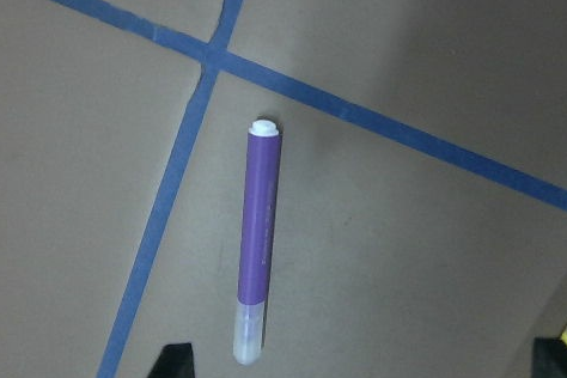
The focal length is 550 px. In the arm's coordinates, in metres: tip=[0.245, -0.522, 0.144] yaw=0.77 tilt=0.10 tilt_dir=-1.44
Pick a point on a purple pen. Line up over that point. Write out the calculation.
Purple pen: pixel (263, 140)
Spot straight below the gripper: (356, 213)
Offset right in the picture ≈ -0.046 m
Offset up in the picture ≈ 0.042 m
Picture right, in the arm's axes = (cos(yaw), sin(yaw)) = (cos(0.77), sin(0.77)) = (0.718, 0.696)
Picture up, in the arm's axes = (-sin(yaw), cos(yaw)) = (-0.696, 0.718)
Move = offset right × picture right + offset up × picture up = -0.046 × (0.718, 0.696) + 0.042 × (-0.696, 0.718) = (-0.062, -0.002) m
Target = tip + move = (0.245, -0.522) + (-0.062, -0.002) = (0.183, -0.524) m
Length of the move = √((-0.062)² + (-0.002)²) = 0.062 m
Already lined up (within 0.02 m)? 0.062 ≥ 0.02, so no
